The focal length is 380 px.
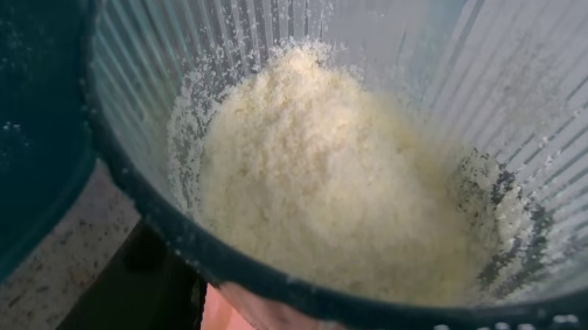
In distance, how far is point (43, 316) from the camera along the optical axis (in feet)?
0.546

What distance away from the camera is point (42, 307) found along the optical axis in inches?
6.53

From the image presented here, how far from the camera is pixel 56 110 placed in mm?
132

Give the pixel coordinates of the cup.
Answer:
(546,100)

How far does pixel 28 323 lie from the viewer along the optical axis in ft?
0.529

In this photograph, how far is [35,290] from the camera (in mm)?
164

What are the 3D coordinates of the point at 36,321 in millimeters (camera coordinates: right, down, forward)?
(-110, 67, 164)

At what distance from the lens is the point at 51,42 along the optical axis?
131 mm

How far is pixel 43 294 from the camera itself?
167 millimetres

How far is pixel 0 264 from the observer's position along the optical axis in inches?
3.99
